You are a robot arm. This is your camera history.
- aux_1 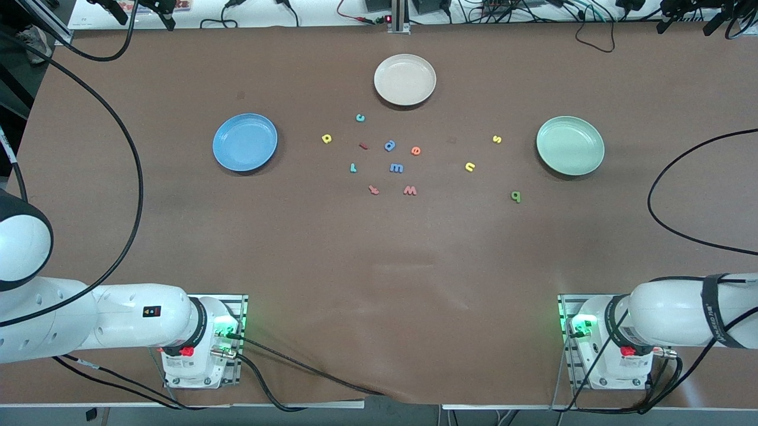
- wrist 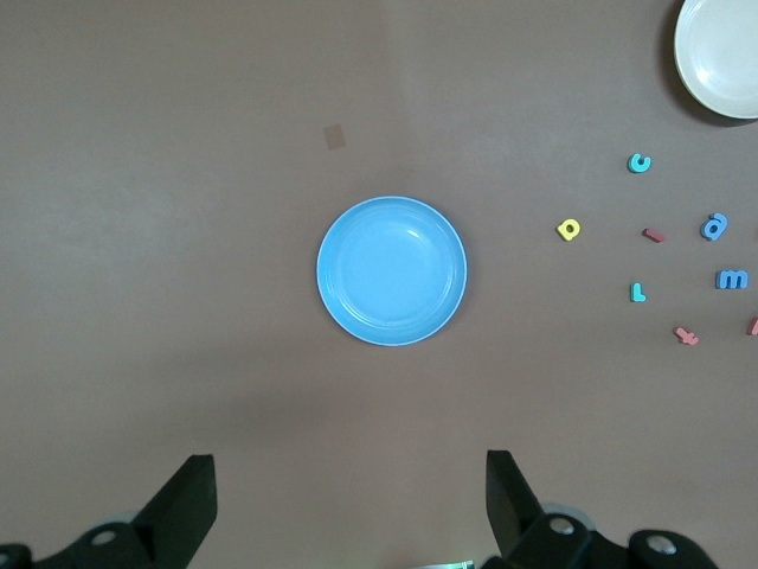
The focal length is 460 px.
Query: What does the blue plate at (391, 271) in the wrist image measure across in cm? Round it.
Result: 20
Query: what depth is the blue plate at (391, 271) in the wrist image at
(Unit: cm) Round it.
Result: 62
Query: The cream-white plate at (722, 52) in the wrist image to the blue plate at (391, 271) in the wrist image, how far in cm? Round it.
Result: 51
